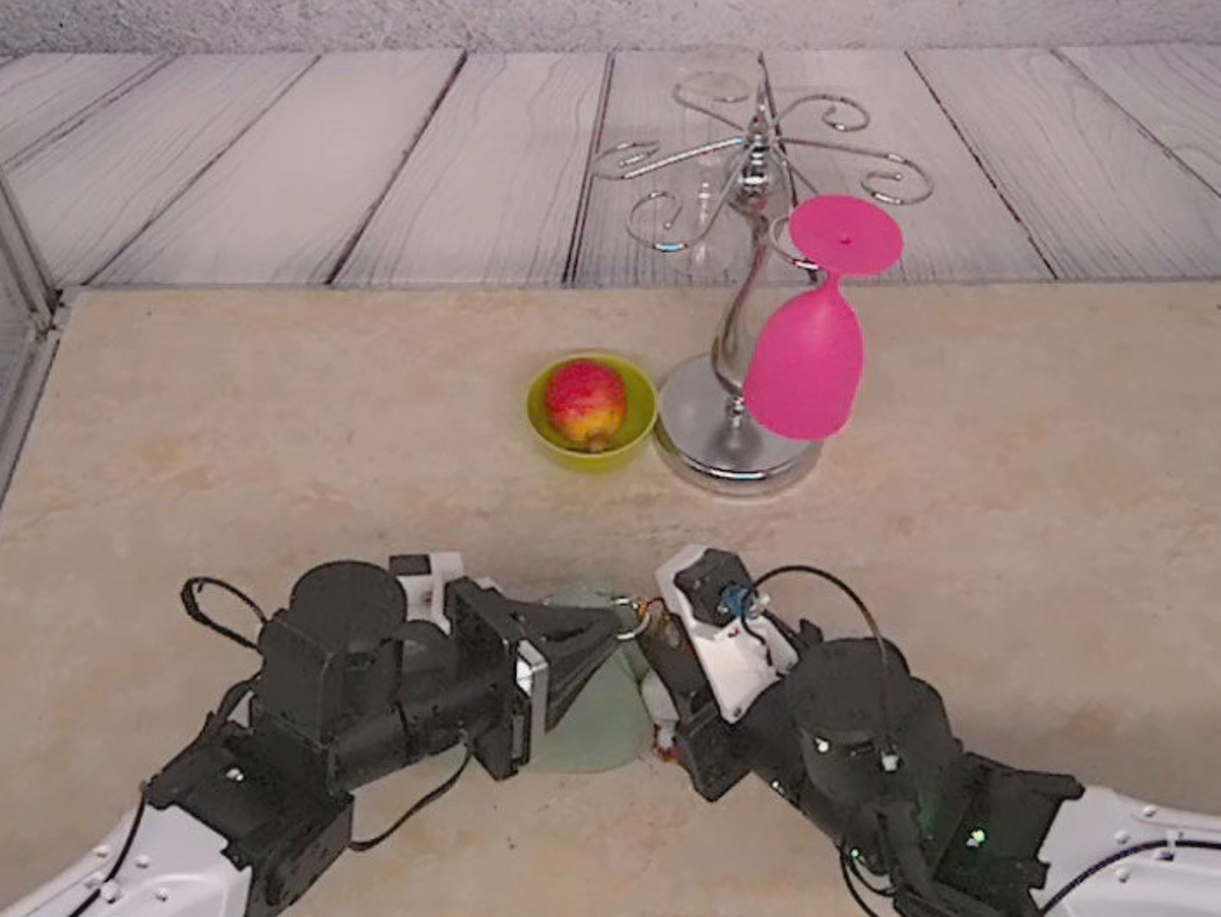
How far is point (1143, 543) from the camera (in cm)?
105.6
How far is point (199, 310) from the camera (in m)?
1.237
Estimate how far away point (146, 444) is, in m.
1.125
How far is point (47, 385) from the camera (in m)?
1.175
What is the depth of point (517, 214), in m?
1.204
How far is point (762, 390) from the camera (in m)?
0.953
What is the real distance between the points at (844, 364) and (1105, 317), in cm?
41.7
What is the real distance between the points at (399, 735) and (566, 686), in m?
0.105
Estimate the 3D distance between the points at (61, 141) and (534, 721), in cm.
72.7
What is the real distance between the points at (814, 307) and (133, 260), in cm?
69.0
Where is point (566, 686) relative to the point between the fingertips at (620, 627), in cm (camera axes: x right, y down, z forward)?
-3.1, 2.5, -4.5
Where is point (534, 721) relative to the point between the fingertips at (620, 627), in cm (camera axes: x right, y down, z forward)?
-4.8, 4.0, -6.1
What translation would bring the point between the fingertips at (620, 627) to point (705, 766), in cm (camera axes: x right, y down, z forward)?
4.5, 6.5, -6.0
